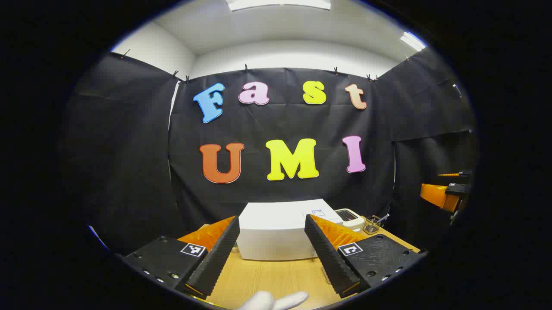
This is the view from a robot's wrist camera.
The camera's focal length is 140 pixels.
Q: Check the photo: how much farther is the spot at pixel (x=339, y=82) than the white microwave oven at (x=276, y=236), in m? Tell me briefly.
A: About 0.507 m.
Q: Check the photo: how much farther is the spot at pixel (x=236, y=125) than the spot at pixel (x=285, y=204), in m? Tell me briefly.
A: About 0.247 m.
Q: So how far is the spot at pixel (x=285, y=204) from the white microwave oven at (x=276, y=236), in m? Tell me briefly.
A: Roughly 0.231 m in a straight line.
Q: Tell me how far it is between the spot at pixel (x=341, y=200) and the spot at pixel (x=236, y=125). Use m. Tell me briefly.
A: The distance is about 0.912 m.
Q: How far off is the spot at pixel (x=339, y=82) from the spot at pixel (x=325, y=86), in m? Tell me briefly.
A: Best guess: 0.157 m.
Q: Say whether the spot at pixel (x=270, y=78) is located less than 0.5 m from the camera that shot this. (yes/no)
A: no
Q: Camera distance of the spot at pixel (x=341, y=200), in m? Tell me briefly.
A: 0.837 m or so.
